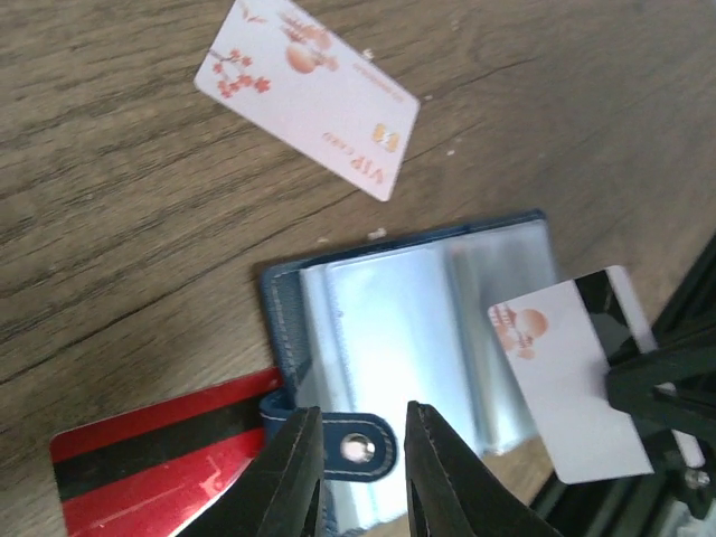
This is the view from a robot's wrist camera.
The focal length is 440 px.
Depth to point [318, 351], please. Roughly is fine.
0.15 meters
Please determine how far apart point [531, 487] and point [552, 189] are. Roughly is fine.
0.16 meters
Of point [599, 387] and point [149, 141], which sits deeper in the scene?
Point [599, 387]
